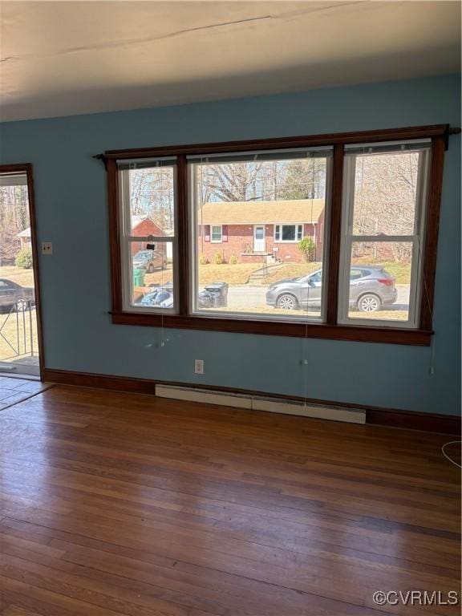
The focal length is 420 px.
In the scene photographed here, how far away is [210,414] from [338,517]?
4.78 feet

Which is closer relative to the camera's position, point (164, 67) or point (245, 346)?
point (164, 67)

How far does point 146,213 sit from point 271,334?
1.51 meters

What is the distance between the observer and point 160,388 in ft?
12.1

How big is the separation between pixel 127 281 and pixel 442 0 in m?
2.93

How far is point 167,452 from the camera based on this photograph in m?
2.71

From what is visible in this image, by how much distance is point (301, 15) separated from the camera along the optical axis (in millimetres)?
2037

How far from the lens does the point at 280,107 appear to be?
10.2ft

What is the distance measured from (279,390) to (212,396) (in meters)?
0.57

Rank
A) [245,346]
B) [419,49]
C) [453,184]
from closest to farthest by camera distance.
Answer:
[419,49]
[453,184]
[245,346]

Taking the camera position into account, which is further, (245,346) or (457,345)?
(245,346)

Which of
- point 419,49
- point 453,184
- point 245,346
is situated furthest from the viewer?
point 245,346

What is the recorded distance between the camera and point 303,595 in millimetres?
1612

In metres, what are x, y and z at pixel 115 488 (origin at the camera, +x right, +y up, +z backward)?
(-0.64, -1.00, -2.31)

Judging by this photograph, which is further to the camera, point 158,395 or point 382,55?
point 158,395

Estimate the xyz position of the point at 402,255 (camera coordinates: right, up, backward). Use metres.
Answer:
(1.24, 0.38, -3.00)

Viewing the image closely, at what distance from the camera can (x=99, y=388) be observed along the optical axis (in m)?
3.94

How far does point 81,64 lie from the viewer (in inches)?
103

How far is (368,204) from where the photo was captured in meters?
3.03

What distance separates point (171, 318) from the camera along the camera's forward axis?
11.9 feet

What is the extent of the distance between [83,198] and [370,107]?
98.2 inches

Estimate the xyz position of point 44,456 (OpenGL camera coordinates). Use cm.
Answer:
(-119, -95, -265)

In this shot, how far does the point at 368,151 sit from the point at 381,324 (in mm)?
1247
